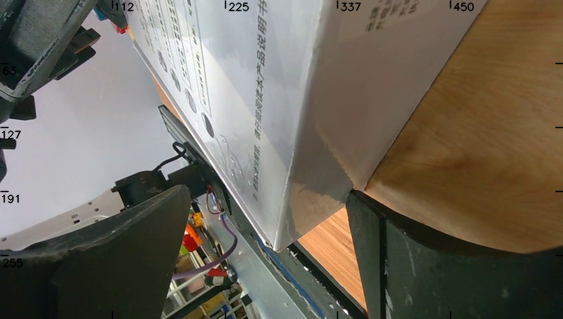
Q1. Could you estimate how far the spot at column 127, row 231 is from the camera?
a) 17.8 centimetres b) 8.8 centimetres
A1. b

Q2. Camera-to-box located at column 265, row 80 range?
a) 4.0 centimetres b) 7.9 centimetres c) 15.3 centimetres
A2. b

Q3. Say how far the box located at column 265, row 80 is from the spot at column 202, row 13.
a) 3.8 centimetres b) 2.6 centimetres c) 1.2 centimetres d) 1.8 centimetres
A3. a

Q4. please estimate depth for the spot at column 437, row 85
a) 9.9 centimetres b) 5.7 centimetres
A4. a

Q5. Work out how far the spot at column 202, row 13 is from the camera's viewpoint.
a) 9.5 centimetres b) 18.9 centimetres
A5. a

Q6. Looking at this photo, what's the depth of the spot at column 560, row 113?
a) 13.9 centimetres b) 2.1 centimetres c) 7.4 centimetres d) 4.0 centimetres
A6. c

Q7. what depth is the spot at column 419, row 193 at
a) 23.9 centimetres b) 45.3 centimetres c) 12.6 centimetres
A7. c

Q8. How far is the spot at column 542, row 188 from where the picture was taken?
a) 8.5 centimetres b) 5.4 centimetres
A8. a

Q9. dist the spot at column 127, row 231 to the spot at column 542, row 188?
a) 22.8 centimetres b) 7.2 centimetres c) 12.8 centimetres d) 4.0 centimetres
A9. c

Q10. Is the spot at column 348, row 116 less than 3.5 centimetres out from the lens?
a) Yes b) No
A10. b

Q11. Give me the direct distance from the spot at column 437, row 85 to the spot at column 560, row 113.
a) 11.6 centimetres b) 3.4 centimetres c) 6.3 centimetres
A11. b

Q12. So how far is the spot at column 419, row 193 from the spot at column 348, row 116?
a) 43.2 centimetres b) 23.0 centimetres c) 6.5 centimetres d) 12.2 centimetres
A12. c

